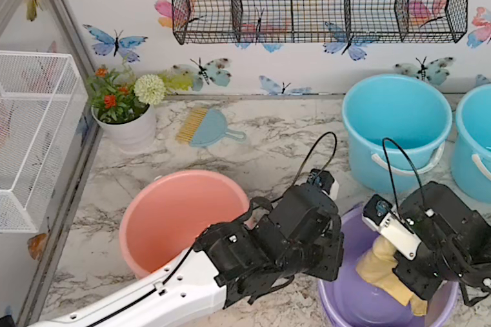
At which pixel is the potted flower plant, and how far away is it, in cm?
(124, 108), 102.1 cm
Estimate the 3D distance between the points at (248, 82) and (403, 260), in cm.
73.4
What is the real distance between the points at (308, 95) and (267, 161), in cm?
24.6
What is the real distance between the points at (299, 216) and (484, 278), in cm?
20.7
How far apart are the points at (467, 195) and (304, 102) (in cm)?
45.3
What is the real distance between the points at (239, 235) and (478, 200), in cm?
66.1
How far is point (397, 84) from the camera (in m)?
1.007
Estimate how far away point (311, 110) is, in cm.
121.6
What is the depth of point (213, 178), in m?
0.862
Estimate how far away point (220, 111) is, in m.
1.212
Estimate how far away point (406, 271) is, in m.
0.652
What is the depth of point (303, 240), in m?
0.577
